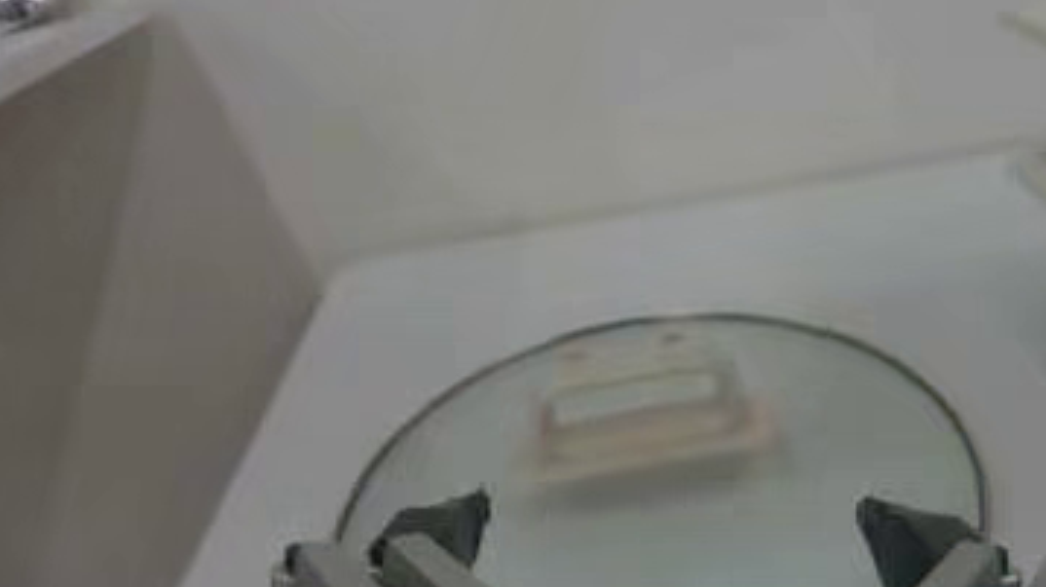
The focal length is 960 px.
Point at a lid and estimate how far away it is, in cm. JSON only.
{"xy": [676, 445], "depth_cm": 40.0}
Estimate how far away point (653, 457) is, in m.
0.40
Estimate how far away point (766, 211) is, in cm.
65.0
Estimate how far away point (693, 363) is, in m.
0.40
